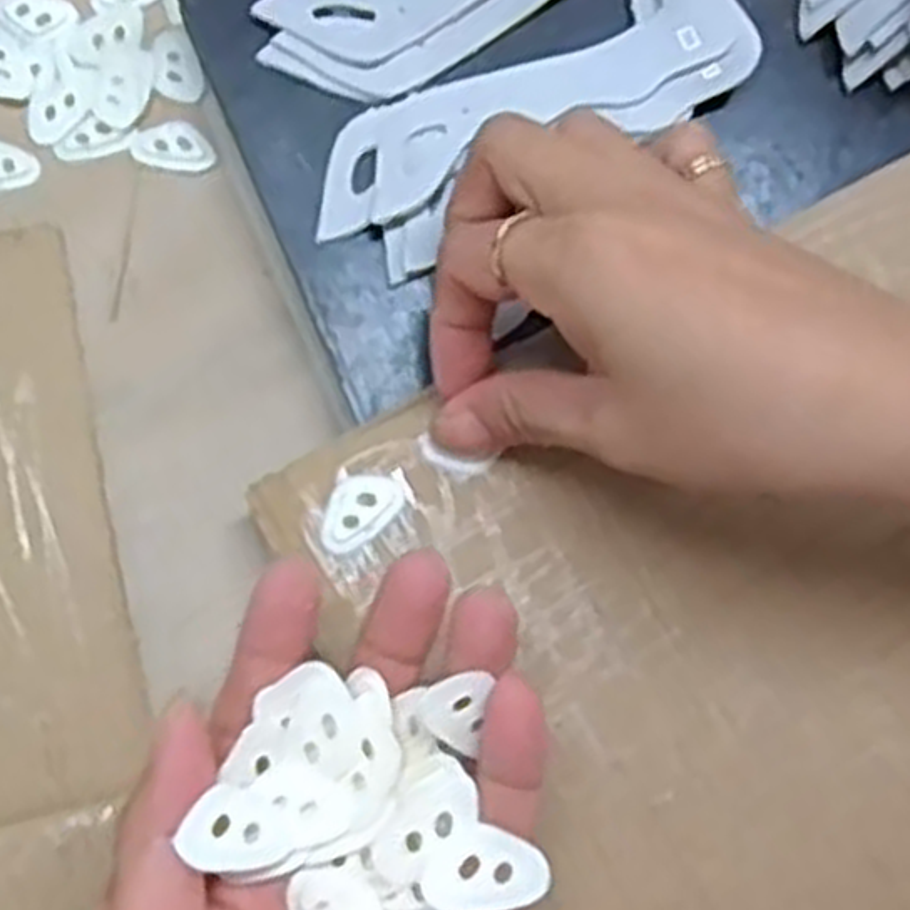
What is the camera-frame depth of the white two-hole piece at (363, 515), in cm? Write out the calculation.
Edges: (323, 549), (397, 477)
Real span across the line of sight ~ 2.8 cm
Span in the image = sqrt((397 - 323)**2 + (549 - 477)**2) = 103 px
Focal length ~ 1280 px
Distance from the camera = focal length * real span / span in the image = 1280 * 2.8 / 103 = 34.8 cm
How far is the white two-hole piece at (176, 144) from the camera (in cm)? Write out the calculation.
Edges: (126, 149), (213, 149)
Real span across the line of sight ~ 2.7 cm
Span in the image = 213 - 126 = 87 px
Distance from the camera = focal length * real span / span in the image = 1280 * 2.7 / 87 = 39.7 cm
